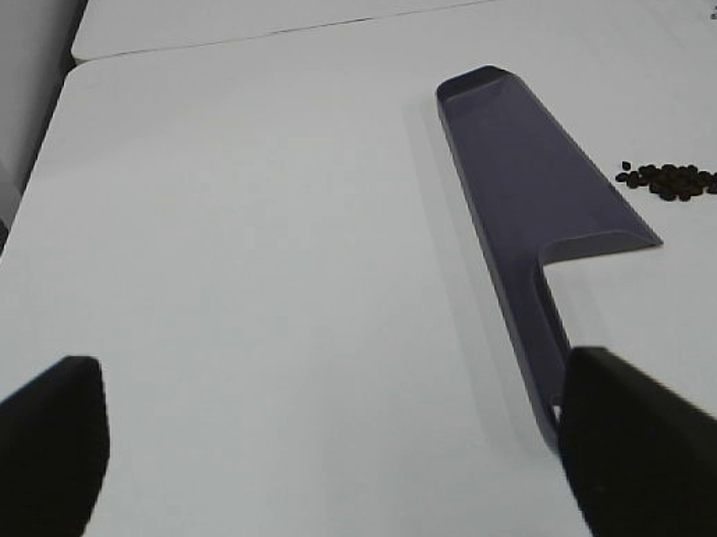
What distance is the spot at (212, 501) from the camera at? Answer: 14.7 in.
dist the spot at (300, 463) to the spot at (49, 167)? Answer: 13.7 in.
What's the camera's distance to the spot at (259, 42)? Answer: 25.7 in.
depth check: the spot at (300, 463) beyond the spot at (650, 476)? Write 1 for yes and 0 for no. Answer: 1
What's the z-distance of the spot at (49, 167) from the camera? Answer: 22.2 in.
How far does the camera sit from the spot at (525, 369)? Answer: 15.8 in.
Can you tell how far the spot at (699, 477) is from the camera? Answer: 3.4 in.
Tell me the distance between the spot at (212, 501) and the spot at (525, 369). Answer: 7.4 in.
